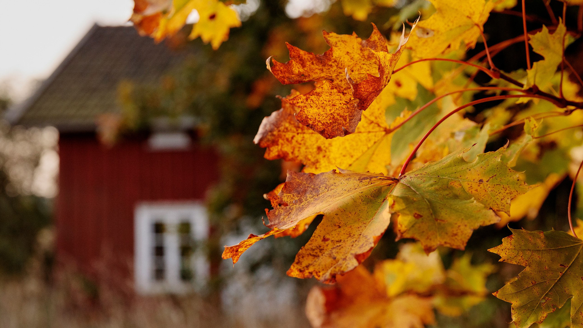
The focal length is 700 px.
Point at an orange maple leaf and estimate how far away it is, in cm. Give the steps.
Location: (338, 80)
Edge pixels: (294, 105), (406, 40)
Apparent size = sqrt((406 - 294)**2 + (105 - 40)**2) = 129 px
Physical size ~ 6.6 cm
Distance from the camera = focal length * physical size / apparent size = 700 * 6.6 / 129 = 35.8 cm
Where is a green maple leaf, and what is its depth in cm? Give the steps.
Location: (381, 196)
Edge pixels: (225, 248), (523, 182)
Apparent size = sqrt((523 - 225)**2 + (248 - 182)**2) = 305 px
Physical size ~ 15.5 cm
Distance from the camera = focal length * physical size / apparent size = 700 * 15.5 / 305 = 35.6 cm
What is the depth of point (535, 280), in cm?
35.8
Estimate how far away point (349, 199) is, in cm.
35.4
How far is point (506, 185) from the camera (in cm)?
35.5
